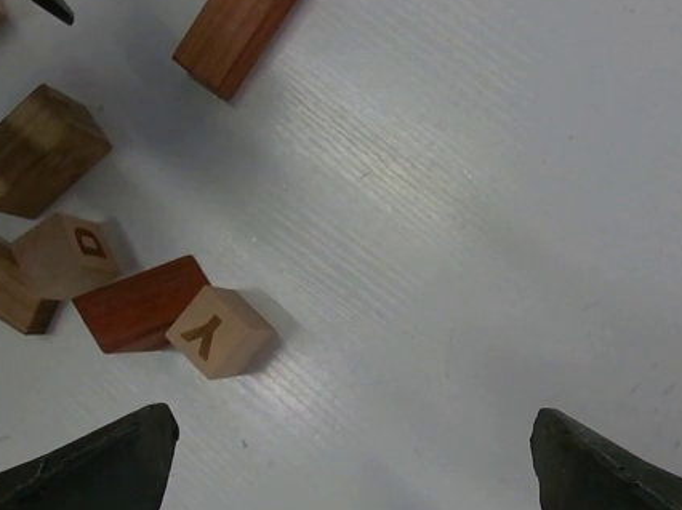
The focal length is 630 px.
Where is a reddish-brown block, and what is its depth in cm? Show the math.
Position in the image: (130, 314)
Edge pixels: (135, 276), (162, 348)
Span in pixels = sqrt((162 - 135)^2 + (348 - 276)^2) = 77 px
Physical span: about 3.6 cm
Distance from the camera = focal length * physical span / span in pixels = 630 * 3.6 / 77 = 29.5 cm
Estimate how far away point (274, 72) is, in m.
0.295
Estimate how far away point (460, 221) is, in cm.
27.7
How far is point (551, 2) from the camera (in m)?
0.267
